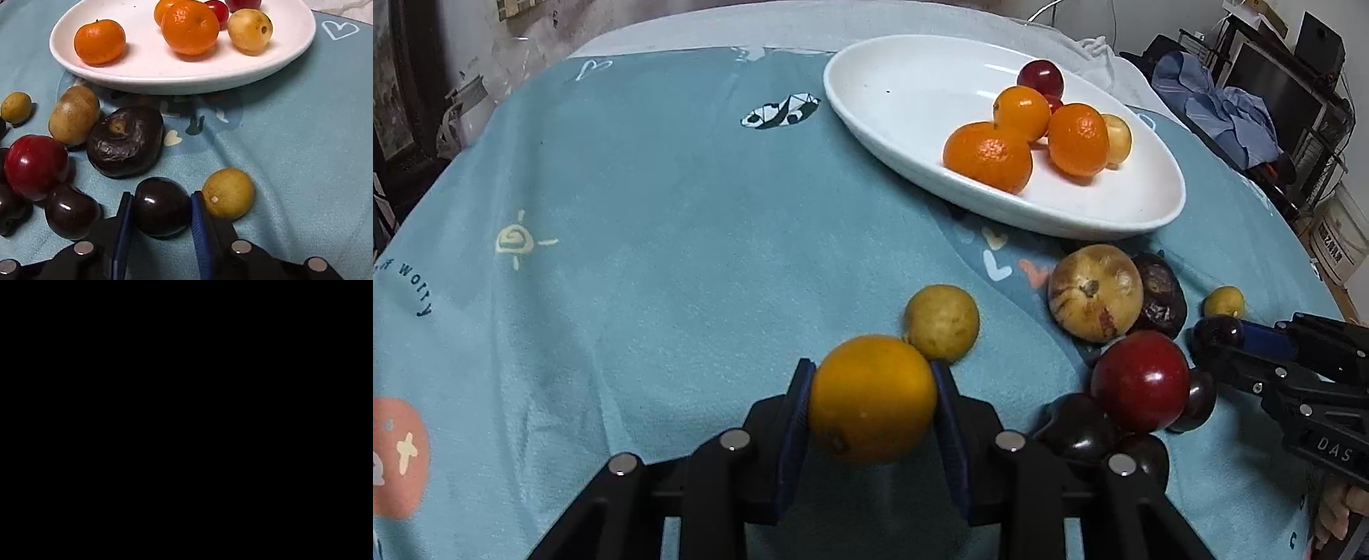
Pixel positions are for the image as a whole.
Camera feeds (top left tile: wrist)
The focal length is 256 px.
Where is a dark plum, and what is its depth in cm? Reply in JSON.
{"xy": [162, 206], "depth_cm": 10.8}
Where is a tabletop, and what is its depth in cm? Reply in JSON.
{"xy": [352, 154], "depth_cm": 11.7}
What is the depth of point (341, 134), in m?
0.128
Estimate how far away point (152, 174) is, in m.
0.145
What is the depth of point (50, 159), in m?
0.130
